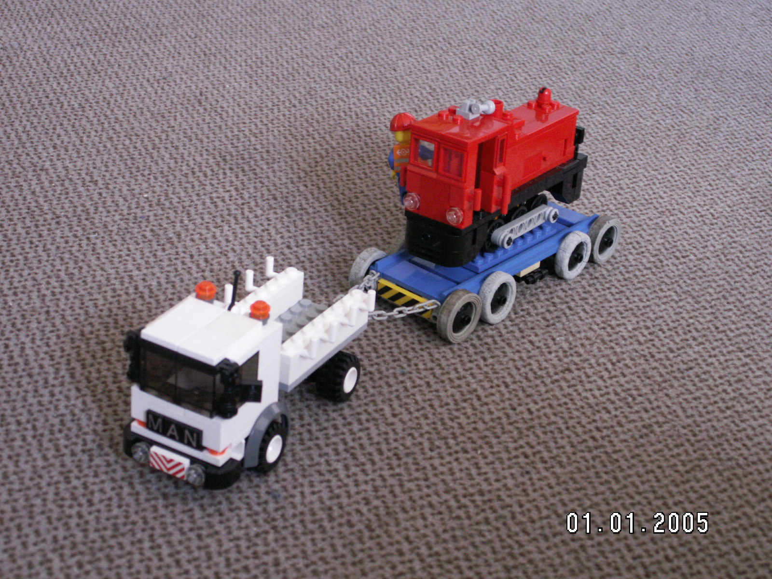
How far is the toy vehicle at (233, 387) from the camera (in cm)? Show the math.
Edge pixels: (127, 371), (360, 371)
Physical size: about 9.2 cm
Apparent size = 360 - 127 = 233 px
Focal length: about 1380 px
Distance = focal length * physical size / apparent size = 1380 * 9.2 / 233 = 54.5 cm
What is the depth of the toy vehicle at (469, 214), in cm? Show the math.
Edge pixels: (360, 254), (612, 254)
Physical size: about 12.0 cm
Apparent size = 612 - 360 = 252 px
Distance = focal length * physical size / apparent size = 1380 * 12.0 / 252 = 65.7 cm
